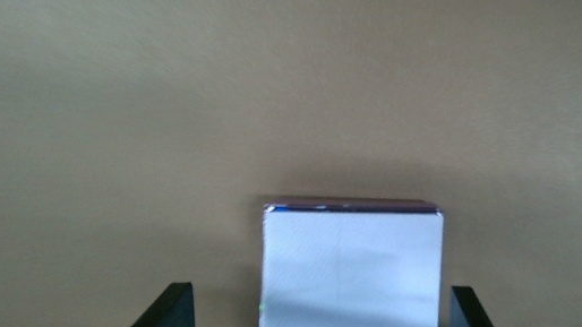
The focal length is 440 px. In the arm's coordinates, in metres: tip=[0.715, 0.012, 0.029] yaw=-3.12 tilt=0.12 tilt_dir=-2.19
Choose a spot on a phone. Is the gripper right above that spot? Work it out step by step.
Phone: at (352, 300)
Going straight down, the gripper lands at: (325, 281)
Error right in the picture ~ 0.011 m
Error up in the picture ~ -0.009 m
Picture right, in the arm's axes = (cos(yaw), sin(yaw)) = (cos(-3.12), sin(-3.12)) = (-1.000, -0.022)
Picture up, in the arm's axes = (-sin(yaw), cos(yaw)) = (0.022, -1.000)
Move = error right * picture right + error up * picture up = 0.011 * (-1.000, -0.022) + (-0.009) * (0.022, -1.000) = (-0.011, 0.009) m
Target = tip + move = (0.715, 0.012) + (-0.011, 0.009) = (0.704, 0.021) m
Length of the move = sqrt((-0.011)**2 + 0.009**2) = 0.014 m
Lined up (within 0.02 m)? 0.014 < 0.02, so yes
